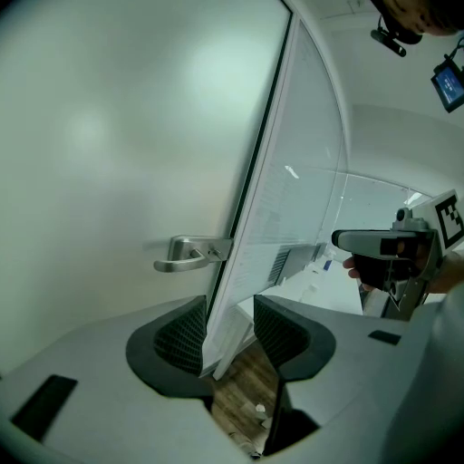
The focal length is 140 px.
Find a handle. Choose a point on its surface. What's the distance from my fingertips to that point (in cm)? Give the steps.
Where the fingertips would meet: pixel (239, 294), depth ≈ 11.0 cm
Handle: pixel (193, 253), depth ≈ 32.0 cm
Ahead = object depth − fingertip depth = 32.0 − 11.0 = 21.0 cm
Right of the fingertips ≈ -9.5 cm
Down from the fingertips ≈ -0.1 cm
Total distance = √(ahead² + right² + down²) = √(21.0² + (-9.5)² + (-0.1)²) = 23.0 cm
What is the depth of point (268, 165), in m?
0.386
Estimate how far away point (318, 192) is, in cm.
86.4
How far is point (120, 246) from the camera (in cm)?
22.5
